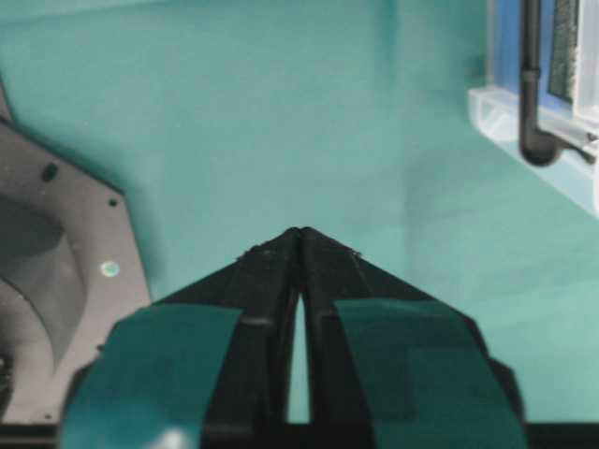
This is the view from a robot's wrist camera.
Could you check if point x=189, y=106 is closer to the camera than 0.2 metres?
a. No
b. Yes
a
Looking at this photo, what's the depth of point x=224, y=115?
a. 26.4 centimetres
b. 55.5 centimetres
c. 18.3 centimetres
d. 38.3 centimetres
d
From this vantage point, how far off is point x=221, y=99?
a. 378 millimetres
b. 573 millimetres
a
